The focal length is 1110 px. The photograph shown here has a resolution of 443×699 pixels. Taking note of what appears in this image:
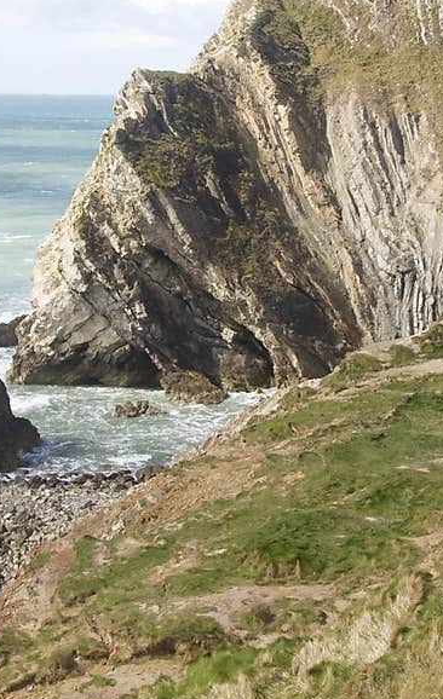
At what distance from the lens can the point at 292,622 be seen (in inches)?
881

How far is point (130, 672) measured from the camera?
73.6 feet

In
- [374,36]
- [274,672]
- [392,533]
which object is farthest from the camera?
[374,36]

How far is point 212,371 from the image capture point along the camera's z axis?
210 ft

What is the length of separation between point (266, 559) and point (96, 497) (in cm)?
1989

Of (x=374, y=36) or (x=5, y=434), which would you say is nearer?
(x=5, y=434)

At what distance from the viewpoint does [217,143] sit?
67732mm

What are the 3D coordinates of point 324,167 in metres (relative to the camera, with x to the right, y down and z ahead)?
(6.16, -10.90, 66.60)

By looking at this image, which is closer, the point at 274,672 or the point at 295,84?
the point at 274,672

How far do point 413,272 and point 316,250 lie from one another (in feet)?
20.1

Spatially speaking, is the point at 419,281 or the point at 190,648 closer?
the point at 190,648

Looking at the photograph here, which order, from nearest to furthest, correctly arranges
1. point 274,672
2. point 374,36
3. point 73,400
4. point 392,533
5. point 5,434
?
point 274,672
point 392,533
point 5,434
point 73,400
point 374,36

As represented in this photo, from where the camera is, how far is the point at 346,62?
7034cm

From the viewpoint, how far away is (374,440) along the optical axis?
3300 cm

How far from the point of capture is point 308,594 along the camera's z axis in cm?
2377

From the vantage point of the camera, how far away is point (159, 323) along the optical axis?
6359 cm

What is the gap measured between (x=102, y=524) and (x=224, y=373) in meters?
30.3

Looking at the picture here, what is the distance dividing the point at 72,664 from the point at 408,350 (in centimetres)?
2276

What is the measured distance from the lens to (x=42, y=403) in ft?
197

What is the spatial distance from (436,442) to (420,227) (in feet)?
108

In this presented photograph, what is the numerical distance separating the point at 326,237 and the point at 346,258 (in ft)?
6.75

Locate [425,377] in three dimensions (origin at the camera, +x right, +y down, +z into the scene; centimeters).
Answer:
(721, 101, 3961)

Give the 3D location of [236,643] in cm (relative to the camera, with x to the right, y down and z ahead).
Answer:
(29, 589, 2213)
